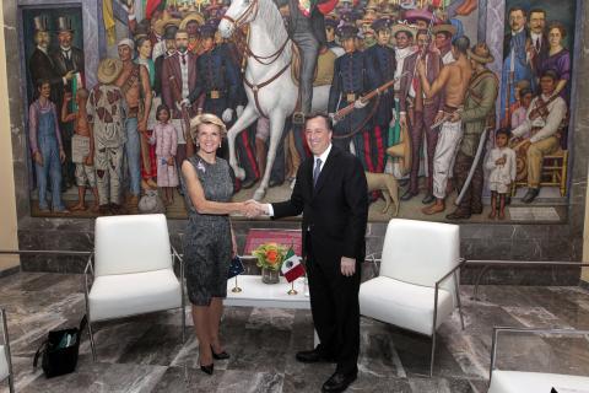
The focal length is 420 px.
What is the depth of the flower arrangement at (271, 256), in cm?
396.5
